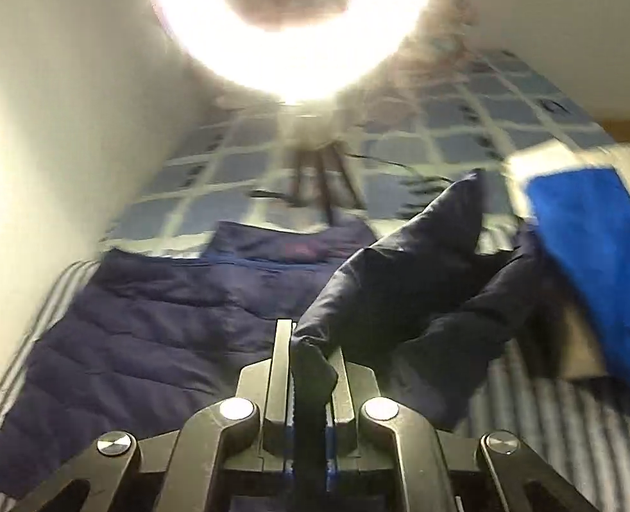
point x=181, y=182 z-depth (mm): 744
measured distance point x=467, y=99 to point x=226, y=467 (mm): 958
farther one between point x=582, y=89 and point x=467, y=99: point x=582, y=89
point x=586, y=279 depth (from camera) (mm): 268
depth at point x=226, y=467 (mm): 68
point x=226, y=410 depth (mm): 76
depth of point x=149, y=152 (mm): 782
